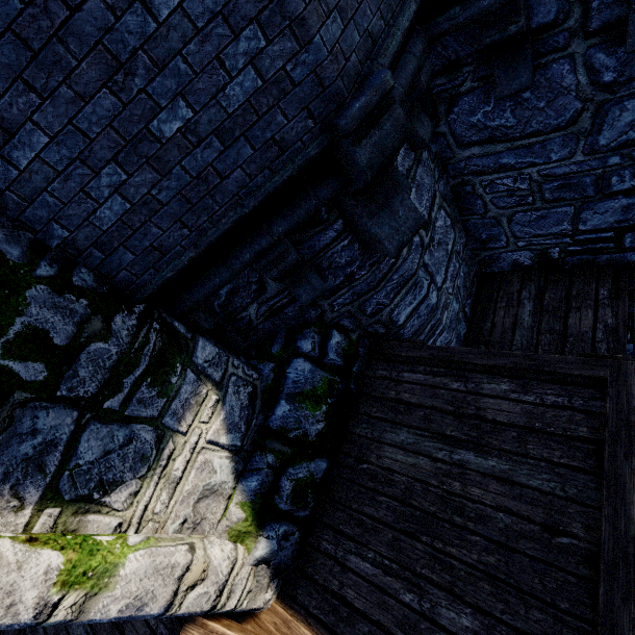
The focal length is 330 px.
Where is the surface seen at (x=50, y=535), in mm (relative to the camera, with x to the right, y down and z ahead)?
(-1644, 1345, 2018)

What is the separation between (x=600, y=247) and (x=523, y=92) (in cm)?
267

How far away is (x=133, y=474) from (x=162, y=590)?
0.85m

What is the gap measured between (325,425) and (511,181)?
4.02 m

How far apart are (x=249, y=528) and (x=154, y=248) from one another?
2585mm

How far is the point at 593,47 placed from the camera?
3129 mm

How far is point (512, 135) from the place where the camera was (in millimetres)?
4027

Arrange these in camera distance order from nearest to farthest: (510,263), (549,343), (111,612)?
(111,612) → (549,343) → (510,263)

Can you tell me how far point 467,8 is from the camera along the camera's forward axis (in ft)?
9.51

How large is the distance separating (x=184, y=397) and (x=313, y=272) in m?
1.62

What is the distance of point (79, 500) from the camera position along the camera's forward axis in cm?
216

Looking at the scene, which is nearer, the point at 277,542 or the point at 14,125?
the point at 14,125

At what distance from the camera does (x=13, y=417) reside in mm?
1901

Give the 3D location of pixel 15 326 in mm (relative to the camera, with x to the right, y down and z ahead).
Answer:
(-1737, 53, 1901)

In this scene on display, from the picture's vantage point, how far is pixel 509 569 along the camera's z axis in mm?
2383

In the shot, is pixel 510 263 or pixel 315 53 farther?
pixel 510 263

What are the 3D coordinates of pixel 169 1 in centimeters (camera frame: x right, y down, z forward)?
(-72, -153, 163)

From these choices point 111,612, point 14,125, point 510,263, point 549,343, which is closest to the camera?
point 14,125

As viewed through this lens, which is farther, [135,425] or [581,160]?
[581,160]

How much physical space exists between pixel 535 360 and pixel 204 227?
119 inches

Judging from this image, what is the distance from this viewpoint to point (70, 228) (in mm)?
2115

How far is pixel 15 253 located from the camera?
197cm

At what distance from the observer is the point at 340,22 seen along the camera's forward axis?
2.05 metres
